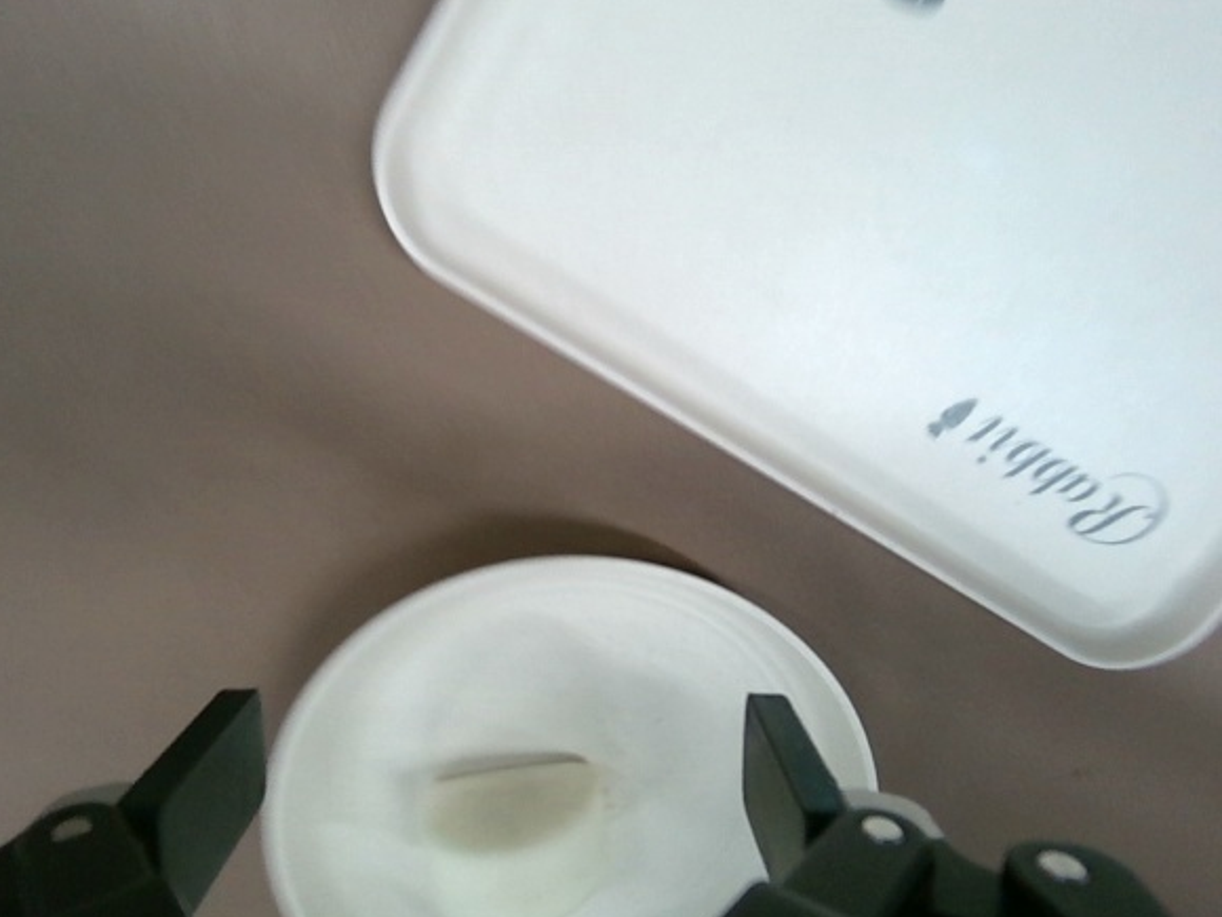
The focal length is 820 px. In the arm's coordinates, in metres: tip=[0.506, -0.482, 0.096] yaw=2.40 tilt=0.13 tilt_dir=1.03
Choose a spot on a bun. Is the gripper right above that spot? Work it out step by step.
Bun: at (519, 806)
Going straight down, the gripper lands at: (512, 573)
Error right in the image ≈ 0.000 m
Error up in the image ≈ -0.088 m
Image right, in the arm's axes = (cos(yaw), sin(yaw)) = (cos(2.40), sin(2.40)) = (-0.737, 0.675)
Image up, in the arm's axes = (-sin(yaw), cos(yaw)) = (-0.675, -0.737)
Move = error right * image right + error up * image up = 0.000 * (-0.737, 0.675) + (-0.088) * (-0.675, -0.737) = (0.059, 0.065) m
Target = tip + move = (0.506, -0.482) + (0.059, 0.065) = (0.565, -0.417) m
Distance to move = sqrt(0.059^2 + 0.065^2) = 0.088 m
Lined up (within 0.02 m)? 0.088 >= 0.02, so no
